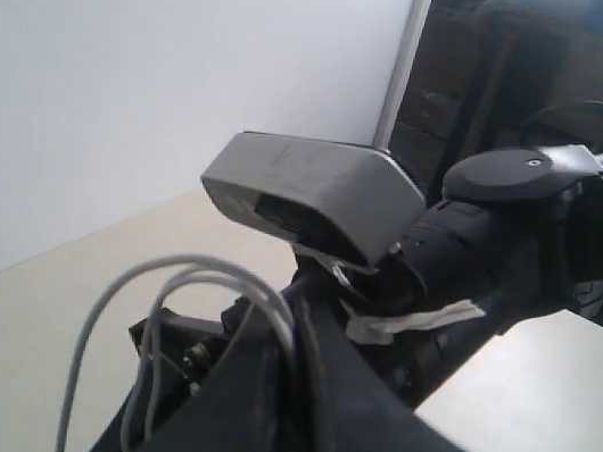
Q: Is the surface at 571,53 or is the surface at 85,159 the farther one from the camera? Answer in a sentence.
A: Of the two, the surface at 571,53 and the surface at 85,159, the farther is the surface at 571,53.
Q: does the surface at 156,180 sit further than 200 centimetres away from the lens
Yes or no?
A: No.
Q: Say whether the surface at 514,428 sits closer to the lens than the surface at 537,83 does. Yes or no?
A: Yes.
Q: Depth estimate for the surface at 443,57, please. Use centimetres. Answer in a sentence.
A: The surface at 443,57 lies at roughly 307.7 centimetres from the camera.
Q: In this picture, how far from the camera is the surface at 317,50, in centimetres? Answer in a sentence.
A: The depth of the surface at 317,50 is 110.5 centimetres.
